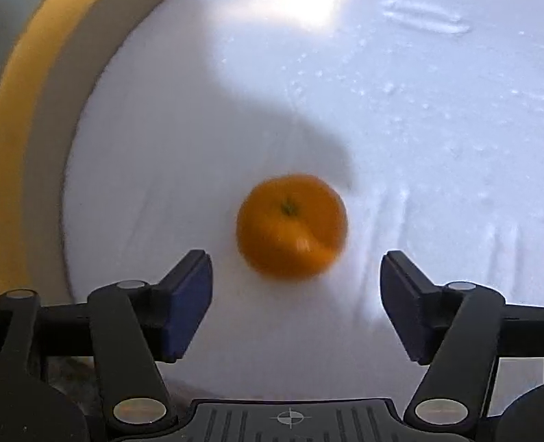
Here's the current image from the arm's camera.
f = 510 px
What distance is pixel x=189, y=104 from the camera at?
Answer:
about 0.264 m
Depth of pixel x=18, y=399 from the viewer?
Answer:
about 0.061 m
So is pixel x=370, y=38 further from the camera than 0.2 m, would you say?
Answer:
yes
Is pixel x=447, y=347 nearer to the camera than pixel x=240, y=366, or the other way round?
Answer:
pixel x=447, y=347
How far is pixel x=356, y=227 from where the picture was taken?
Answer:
about 0.229 m
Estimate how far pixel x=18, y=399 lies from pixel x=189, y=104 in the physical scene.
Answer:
about 0.221 m
